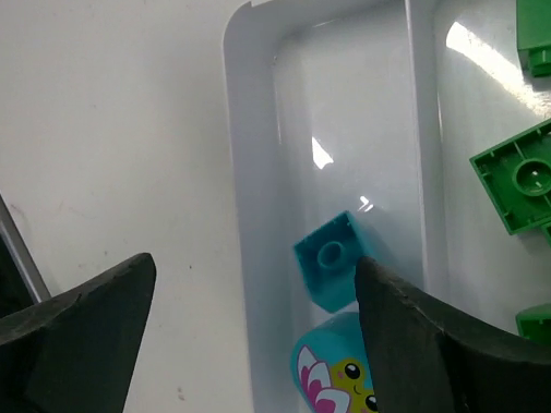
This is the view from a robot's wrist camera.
Query: Are the camera and the point at [402, 96] separated by more than 480 mm?
Result: Nope
Query: Please tell me the depth of the point at [515, 77] as seen from the camera.
Result: 170 mm
Query: quick check: the point at [535, 50] or the point at [547, 403] closer to cam?
Result: The point at [547, 403]
